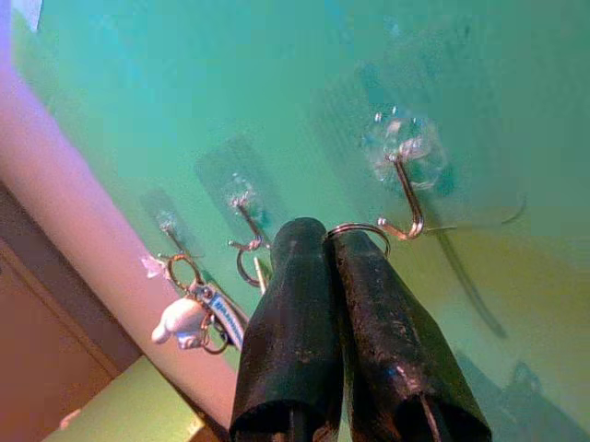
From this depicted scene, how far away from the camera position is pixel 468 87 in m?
0.085

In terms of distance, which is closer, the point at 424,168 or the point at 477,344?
the point at 424,168

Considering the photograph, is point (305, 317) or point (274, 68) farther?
point (274, 68)

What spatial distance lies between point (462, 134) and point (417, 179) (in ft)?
0.058

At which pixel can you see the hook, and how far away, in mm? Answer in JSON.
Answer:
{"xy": [410, 196], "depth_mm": 106}

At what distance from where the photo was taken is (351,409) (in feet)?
0.206

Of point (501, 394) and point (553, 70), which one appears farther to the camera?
point (501, 394)

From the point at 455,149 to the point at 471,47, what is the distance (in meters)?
0.024

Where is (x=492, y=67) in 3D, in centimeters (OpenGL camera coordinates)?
(4.3, 3.3, -8.0)

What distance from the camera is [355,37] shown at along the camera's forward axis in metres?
0.095

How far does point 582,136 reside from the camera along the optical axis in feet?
0.252

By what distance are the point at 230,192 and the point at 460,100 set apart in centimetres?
11.1

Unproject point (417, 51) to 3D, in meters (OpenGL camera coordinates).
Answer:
(0.029, 0.040, -0.088)

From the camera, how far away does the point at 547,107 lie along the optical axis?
0.078m

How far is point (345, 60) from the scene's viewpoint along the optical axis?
100 millimetres

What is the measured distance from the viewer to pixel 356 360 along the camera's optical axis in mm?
62

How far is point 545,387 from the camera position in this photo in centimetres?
11.7
